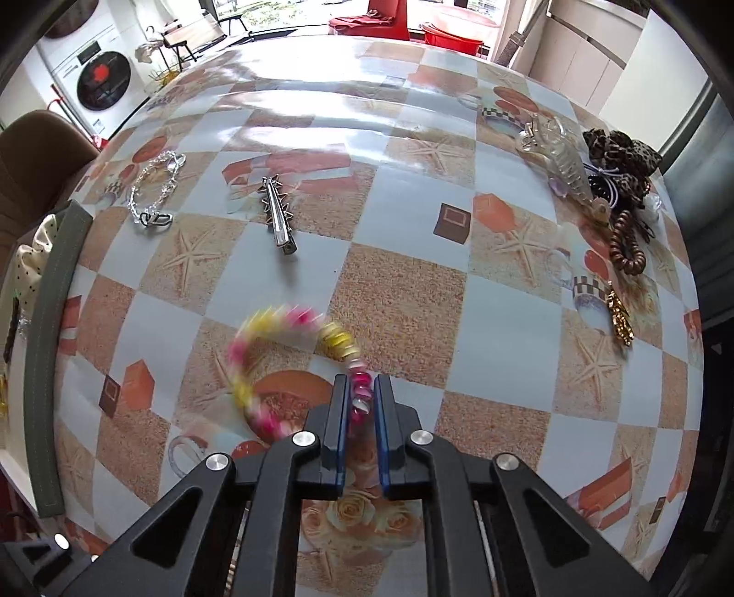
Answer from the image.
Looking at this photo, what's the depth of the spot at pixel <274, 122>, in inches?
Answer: 7.6 inches or so.
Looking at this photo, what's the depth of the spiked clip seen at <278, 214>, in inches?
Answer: 5.9 inches or so.
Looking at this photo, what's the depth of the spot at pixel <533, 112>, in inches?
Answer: 7.7 inches or so.
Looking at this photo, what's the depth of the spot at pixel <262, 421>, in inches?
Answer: 4.9 inches or so.
